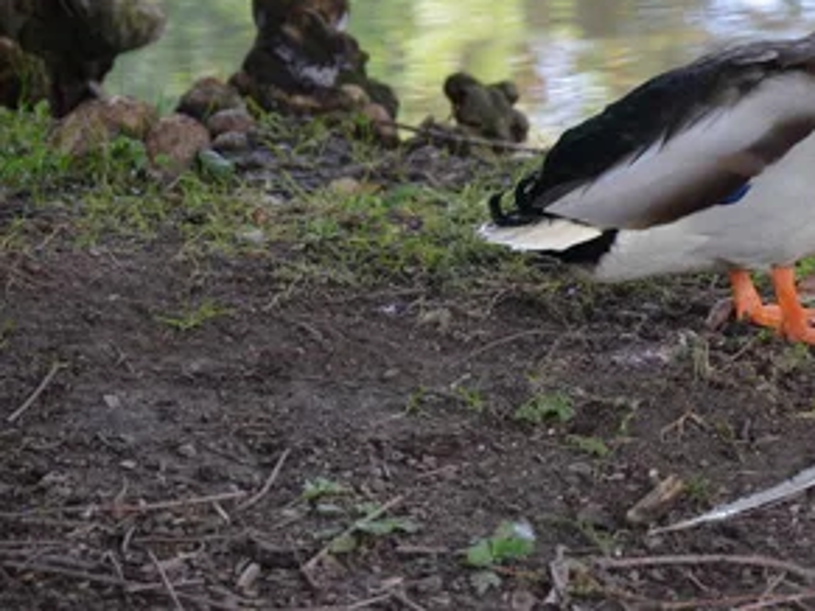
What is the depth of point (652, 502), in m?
6.367
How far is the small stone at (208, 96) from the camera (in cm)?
1015.6
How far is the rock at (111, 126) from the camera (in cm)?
934.4
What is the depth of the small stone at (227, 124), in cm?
987.5
